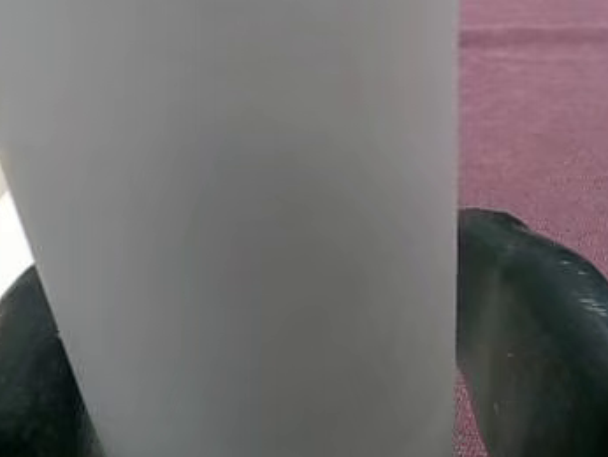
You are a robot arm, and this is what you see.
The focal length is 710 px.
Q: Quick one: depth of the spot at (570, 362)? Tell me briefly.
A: Close to 0.067 metres.
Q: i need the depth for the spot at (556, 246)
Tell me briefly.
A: Close to 0.078 metres.
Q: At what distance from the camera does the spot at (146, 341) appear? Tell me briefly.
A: Roughly 0.058 metres from the viewpoint.
